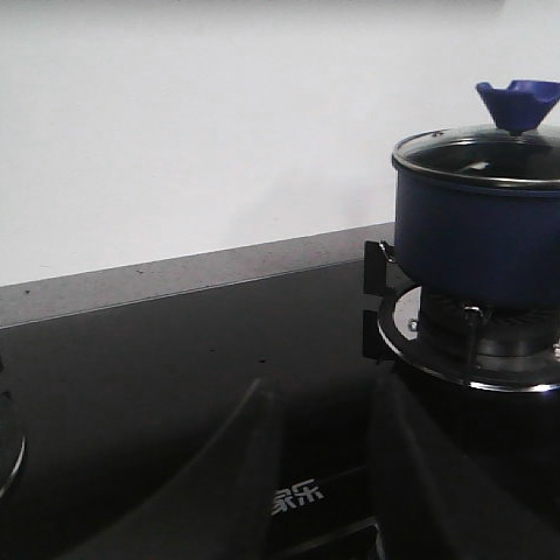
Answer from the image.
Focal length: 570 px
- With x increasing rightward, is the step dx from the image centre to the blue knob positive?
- yes
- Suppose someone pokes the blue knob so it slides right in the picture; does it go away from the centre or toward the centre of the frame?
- away from the centre
